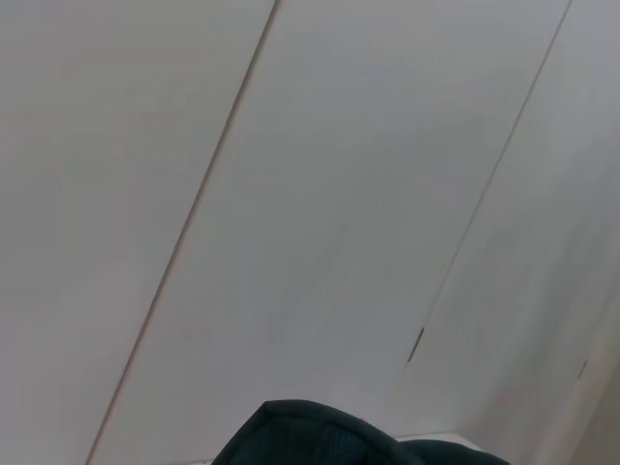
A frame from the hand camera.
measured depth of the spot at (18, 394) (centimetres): 33.5
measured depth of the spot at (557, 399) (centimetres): 119.9
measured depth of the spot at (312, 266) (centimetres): 48.4
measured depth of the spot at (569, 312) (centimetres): 103.7
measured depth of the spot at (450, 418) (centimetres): 83.3
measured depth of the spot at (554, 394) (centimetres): 117.1
